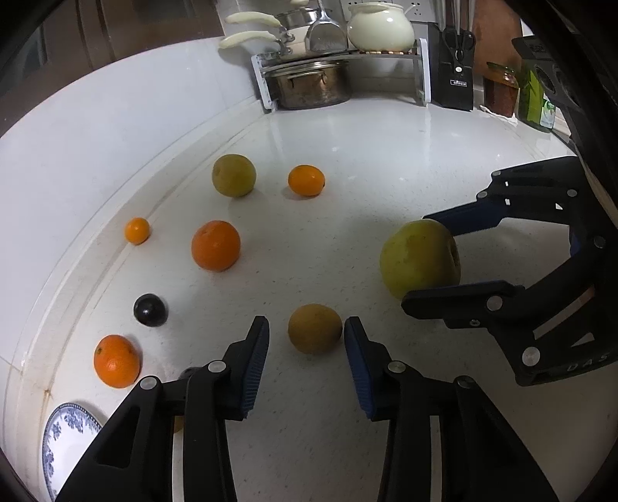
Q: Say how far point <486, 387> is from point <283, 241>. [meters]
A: The distance is about 0.177m.
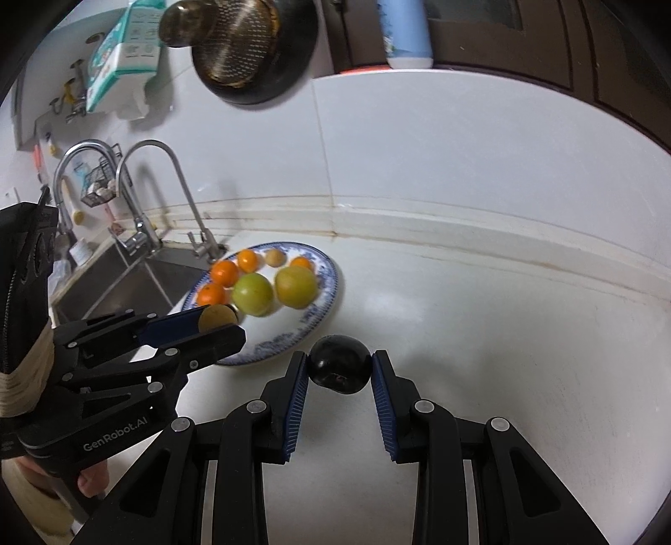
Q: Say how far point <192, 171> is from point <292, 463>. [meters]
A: The distance is about 0.552m.
